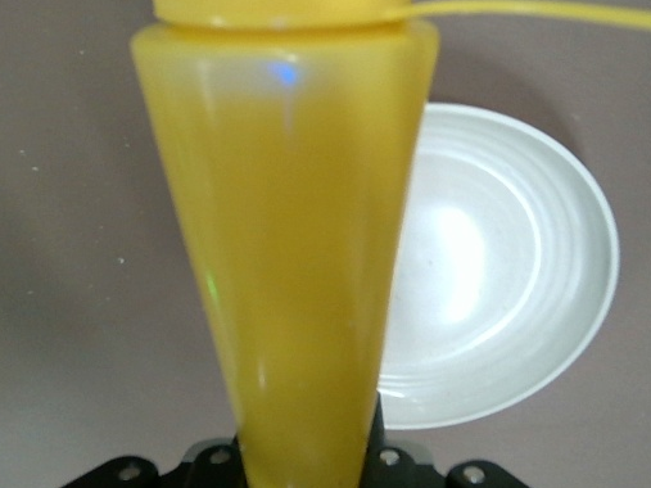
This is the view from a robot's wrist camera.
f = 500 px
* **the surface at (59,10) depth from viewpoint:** 21.5 centimetres
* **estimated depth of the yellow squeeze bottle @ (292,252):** 12.1 centimetres
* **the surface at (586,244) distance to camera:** 23.7 centimetres
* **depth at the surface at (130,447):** 36.8 centimetres
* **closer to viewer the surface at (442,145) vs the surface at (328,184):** the surface at (328,184)
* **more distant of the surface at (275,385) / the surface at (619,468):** the surface at (619,468)
